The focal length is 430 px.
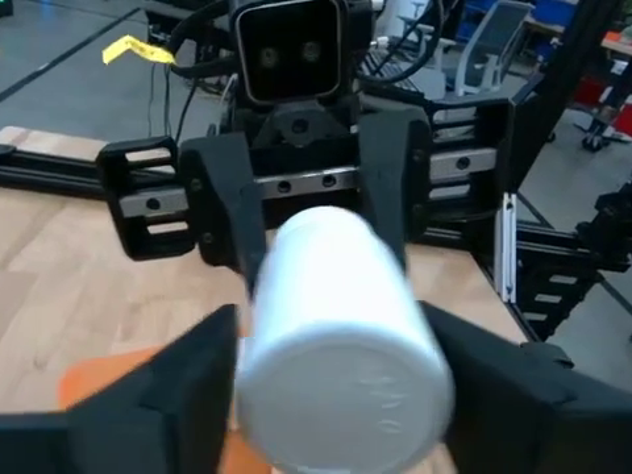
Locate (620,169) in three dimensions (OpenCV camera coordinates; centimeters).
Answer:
(251.3, -56.1, 373.4)

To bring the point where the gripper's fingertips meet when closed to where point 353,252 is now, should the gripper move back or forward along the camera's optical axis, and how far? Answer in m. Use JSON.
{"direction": "back", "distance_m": 0.018}

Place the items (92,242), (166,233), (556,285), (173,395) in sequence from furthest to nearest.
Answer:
1. (556,285)
2. (92,242)
3. (166,233)
4. (173,395)

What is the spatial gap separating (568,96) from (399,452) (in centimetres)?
58.8

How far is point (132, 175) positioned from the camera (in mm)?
192

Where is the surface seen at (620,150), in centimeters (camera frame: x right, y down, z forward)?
(282.0, -80.2, 419.4)

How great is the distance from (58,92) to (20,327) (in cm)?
296.7

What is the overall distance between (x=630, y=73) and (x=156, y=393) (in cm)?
456.8

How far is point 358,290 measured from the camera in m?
0.08

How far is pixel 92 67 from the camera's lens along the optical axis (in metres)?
3.21

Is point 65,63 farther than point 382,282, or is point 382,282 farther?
point 65,63

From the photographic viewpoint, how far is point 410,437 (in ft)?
0.25

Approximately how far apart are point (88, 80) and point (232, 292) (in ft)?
10.52

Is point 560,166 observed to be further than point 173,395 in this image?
Yes

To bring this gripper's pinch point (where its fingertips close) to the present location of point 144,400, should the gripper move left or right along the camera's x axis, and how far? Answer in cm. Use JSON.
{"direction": "left", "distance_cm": 2.5}

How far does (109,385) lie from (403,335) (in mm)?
48

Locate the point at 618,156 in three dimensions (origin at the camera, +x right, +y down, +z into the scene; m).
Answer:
(2.709, -0.729, 4.061)

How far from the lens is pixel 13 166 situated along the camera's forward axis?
539 millimetres

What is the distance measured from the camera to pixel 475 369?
0.08 m

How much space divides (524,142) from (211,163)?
0.53 metres

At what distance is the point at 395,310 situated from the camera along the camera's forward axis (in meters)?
0.08

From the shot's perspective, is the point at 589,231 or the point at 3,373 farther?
the point at 589,231

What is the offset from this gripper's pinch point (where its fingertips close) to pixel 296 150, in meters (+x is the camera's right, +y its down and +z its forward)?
(-0.010, -0.059, 0.084)

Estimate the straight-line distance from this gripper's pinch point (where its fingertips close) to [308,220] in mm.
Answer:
25

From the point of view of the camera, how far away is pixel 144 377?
0.215 ft

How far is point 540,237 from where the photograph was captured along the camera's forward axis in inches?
28.41

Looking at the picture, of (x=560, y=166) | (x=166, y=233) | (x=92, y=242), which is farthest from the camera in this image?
(x=560, y=166)
